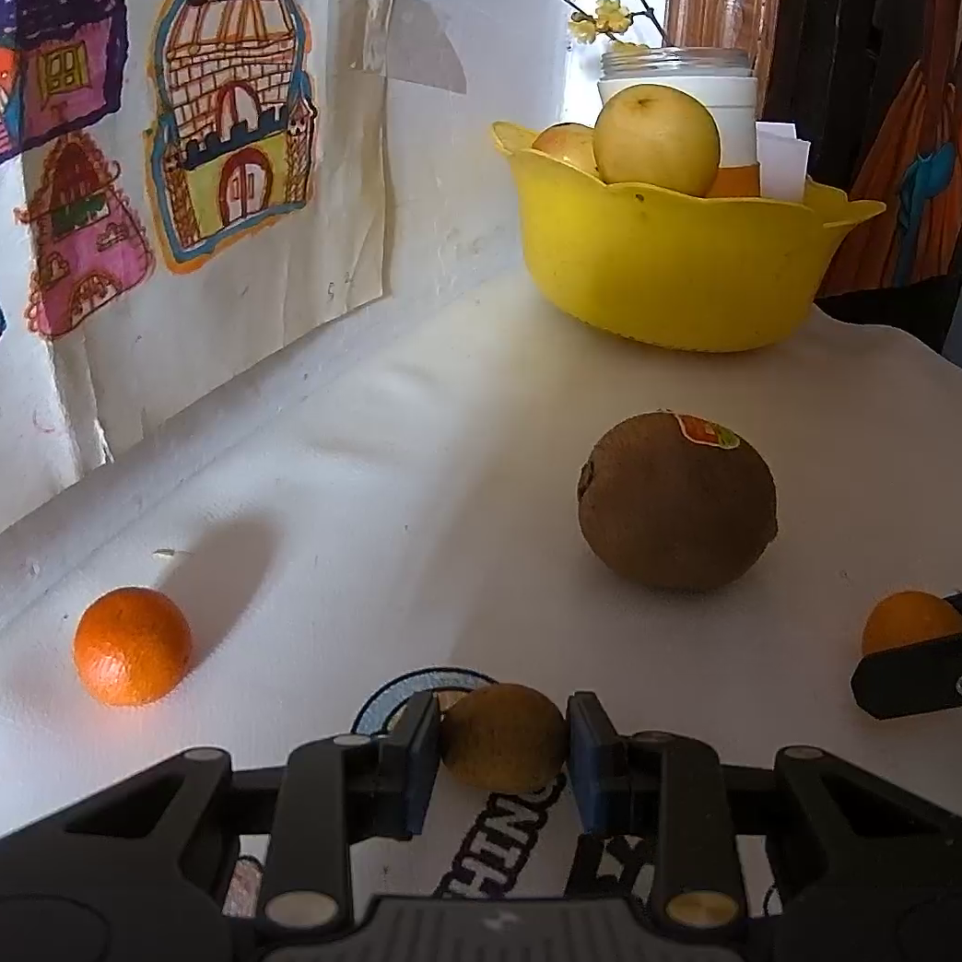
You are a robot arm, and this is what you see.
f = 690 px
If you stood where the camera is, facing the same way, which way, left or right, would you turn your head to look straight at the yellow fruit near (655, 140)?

right

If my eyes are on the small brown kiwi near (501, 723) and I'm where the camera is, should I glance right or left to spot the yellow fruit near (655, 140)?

right

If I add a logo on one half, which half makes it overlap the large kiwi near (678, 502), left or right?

right

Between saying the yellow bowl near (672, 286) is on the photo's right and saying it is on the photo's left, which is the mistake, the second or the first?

the second

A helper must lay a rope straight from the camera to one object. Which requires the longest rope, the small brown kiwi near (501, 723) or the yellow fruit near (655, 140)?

the yellow fruit

